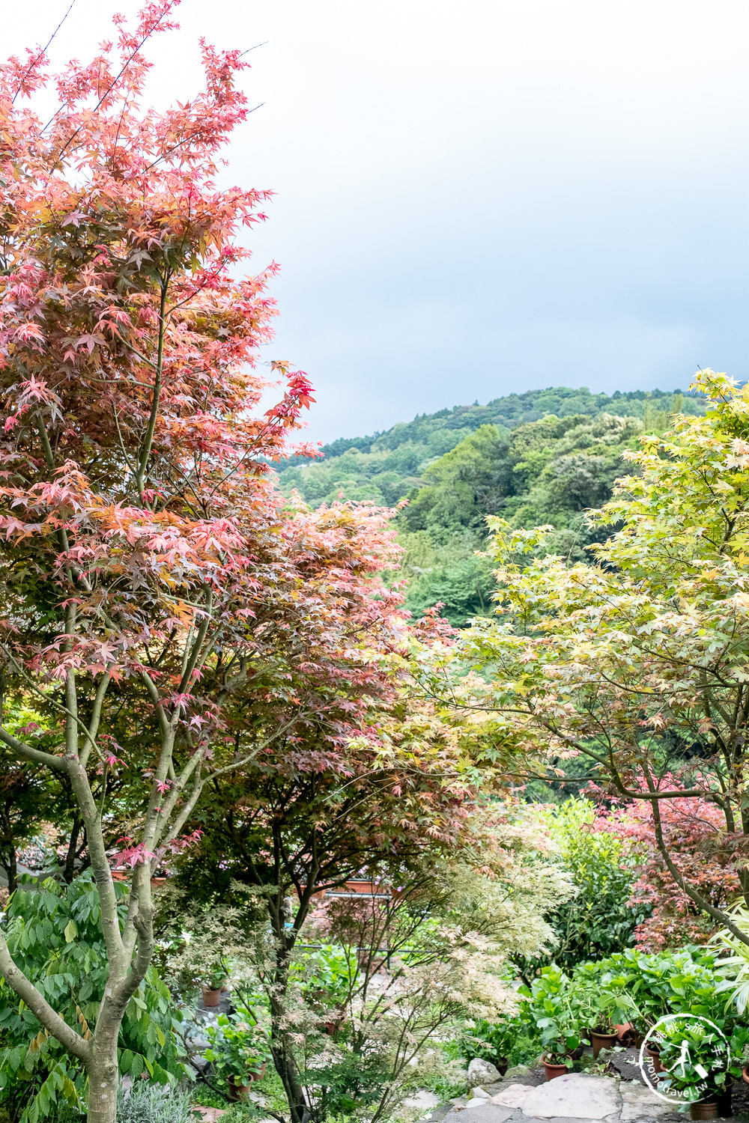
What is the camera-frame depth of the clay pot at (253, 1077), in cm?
518.8
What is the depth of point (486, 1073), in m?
5.387
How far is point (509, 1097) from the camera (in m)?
4.832
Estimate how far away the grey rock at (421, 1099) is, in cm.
527.3
